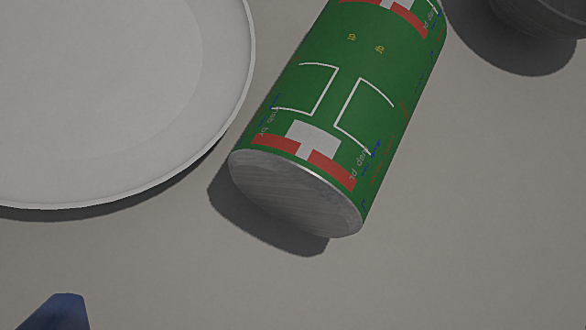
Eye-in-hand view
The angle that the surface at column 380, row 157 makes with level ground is 45°.
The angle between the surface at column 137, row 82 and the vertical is 90°.
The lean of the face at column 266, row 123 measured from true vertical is 40°.
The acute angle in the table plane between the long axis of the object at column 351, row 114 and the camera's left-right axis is 62°.
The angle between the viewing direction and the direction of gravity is 23°.
